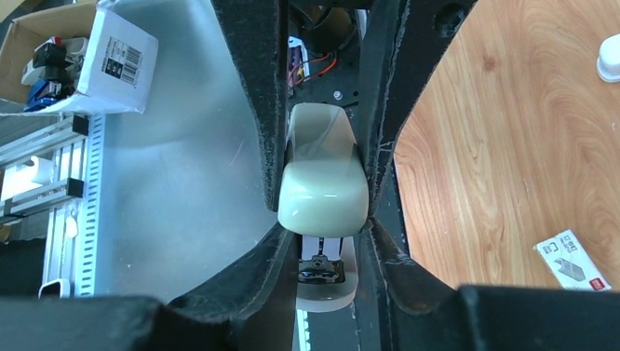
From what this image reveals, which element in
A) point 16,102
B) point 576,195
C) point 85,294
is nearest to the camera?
point 576,195

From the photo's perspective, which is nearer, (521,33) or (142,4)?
(521,33)

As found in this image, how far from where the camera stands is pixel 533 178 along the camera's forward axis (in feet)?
1.172

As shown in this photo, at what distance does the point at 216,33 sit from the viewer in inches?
23.68

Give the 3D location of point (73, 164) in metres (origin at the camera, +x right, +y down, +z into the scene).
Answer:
(-0.400, -0.019, 0.689)

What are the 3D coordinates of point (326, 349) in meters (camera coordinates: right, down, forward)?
(0.017, 0.178, 0.407)

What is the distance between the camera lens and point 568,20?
14.71 inches

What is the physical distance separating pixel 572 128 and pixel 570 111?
0.017m

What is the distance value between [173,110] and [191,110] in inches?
1.44

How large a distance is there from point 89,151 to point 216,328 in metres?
0.725

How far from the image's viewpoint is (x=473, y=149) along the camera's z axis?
1.277ft

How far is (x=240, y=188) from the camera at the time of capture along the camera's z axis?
0.513m

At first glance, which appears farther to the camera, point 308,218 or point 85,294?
point 85,294

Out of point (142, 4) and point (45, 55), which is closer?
point (45, 55)

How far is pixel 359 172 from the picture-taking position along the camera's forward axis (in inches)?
5.04

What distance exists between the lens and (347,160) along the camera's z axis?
0.133 metres

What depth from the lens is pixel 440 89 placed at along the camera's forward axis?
1.375 feet

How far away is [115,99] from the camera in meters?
0.585

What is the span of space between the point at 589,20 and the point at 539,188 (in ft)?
0.555

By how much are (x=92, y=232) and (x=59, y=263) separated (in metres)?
0.085

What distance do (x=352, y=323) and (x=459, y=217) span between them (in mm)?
150

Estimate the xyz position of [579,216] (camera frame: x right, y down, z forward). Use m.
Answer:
(0.233, 0.035, 0.333)

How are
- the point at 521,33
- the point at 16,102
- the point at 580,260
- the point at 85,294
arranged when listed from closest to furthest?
the point at 580,260
the point at 521,33
the point at 85,294
the point at 16,102
